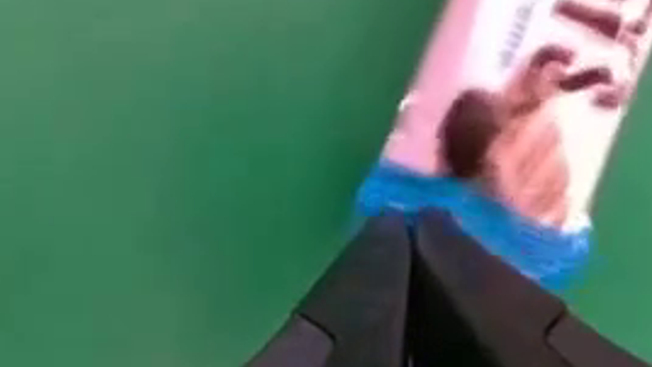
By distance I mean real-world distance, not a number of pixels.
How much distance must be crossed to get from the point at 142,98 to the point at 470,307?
0.190ft

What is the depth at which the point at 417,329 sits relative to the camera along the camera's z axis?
8.9cm

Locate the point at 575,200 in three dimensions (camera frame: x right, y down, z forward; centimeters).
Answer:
(3.4, 0.2, 10.6)

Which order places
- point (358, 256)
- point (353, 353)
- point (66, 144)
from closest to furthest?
point (353, 353) < point (358, 256) < point (66, 144)

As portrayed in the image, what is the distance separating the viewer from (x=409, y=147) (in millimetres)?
106

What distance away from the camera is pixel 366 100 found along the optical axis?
113 millimetres

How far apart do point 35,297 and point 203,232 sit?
1.01 inches

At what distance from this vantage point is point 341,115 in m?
0.113

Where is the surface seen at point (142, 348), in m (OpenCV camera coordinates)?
(-0.026, 0.024, 0.117)

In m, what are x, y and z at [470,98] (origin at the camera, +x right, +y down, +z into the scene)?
(0.019, -0.011, 0.104)

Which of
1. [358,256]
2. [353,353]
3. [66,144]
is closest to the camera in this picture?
[353,353]

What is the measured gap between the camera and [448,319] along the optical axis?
8.0 cm

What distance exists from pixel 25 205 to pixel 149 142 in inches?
0.77

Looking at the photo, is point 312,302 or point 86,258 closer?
point 312,302

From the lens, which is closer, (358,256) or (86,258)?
(358,256)

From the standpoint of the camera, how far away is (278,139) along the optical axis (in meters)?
0.113

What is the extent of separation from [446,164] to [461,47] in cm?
1.6

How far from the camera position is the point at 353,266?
8.7 cm

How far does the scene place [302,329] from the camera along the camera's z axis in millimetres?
72

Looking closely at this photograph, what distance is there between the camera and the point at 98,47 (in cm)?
11.0

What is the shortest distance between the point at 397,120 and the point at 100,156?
0.042m

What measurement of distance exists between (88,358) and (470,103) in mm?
65
